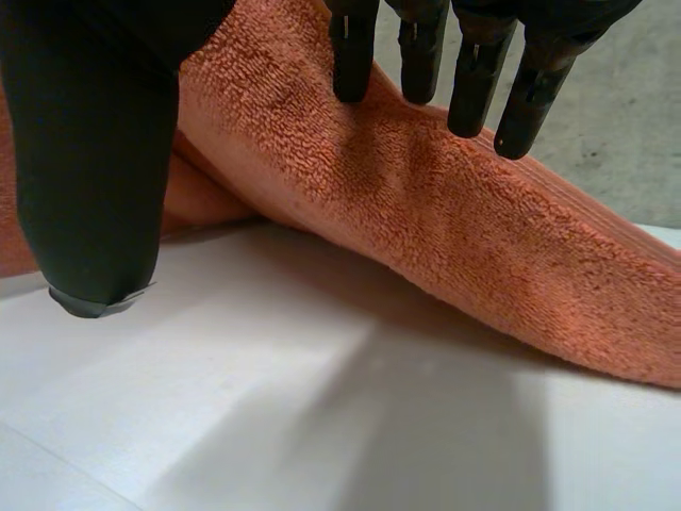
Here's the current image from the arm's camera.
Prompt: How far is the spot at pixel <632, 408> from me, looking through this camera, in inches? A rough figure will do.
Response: 7

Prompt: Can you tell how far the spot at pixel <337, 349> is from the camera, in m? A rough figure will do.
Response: 0.21

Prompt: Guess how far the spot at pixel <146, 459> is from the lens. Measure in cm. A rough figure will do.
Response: 15

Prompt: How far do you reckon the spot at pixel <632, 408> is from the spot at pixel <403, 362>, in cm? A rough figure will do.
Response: 10

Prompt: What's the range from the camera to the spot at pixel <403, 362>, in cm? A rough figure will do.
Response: 20

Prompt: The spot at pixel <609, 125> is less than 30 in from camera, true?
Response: Yes.

